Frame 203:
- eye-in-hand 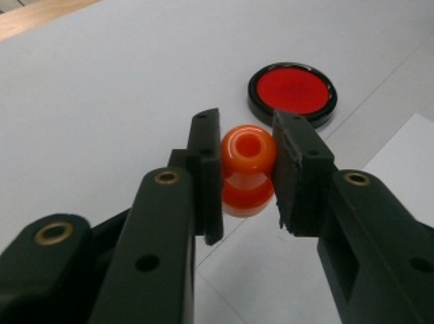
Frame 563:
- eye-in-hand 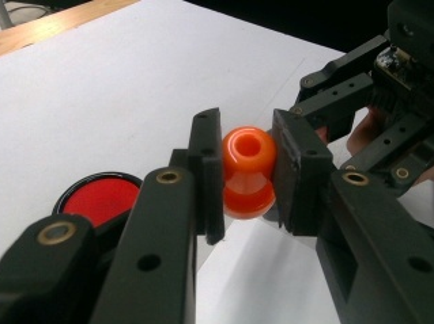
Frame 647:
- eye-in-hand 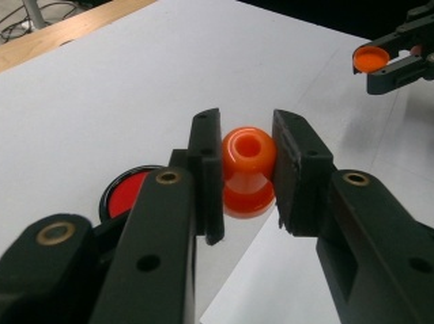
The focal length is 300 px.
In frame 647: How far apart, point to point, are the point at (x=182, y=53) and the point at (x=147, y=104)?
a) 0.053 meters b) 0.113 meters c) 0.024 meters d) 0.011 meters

b

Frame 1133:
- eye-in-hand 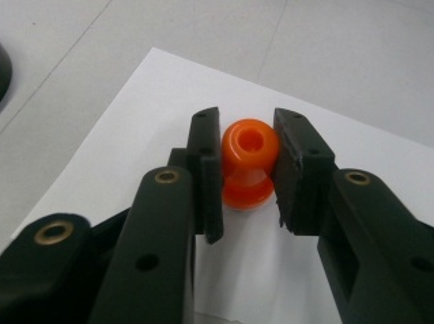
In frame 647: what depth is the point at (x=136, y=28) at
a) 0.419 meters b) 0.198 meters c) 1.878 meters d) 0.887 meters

a

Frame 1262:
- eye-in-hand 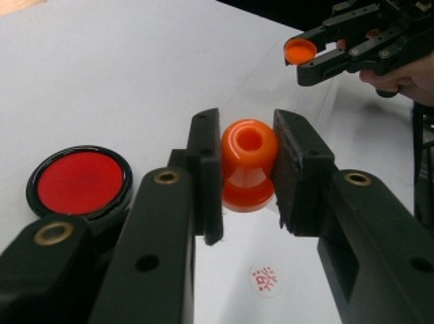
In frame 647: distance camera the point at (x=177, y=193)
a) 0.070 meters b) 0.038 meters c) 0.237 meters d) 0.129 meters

a

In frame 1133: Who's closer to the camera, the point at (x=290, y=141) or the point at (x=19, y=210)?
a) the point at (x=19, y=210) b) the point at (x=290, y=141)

b

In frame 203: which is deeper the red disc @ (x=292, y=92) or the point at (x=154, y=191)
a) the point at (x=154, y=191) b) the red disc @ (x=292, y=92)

b

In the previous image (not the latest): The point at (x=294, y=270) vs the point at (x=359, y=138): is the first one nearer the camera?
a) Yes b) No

a

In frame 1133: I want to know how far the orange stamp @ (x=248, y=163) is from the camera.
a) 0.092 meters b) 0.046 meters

a

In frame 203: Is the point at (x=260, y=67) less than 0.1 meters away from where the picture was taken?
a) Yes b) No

b

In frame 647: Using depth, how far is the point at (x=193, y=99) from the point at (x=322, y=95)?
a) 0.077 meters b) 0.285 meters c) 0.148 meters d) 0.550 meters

c

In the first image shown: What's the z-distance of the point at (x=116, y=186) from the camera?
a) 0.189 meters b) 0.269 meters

a

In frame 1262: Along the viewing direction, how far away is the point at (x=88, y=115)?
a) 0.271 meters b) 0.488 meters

a

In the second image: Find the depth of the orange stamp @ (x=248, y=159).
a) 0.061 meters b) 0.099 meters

b

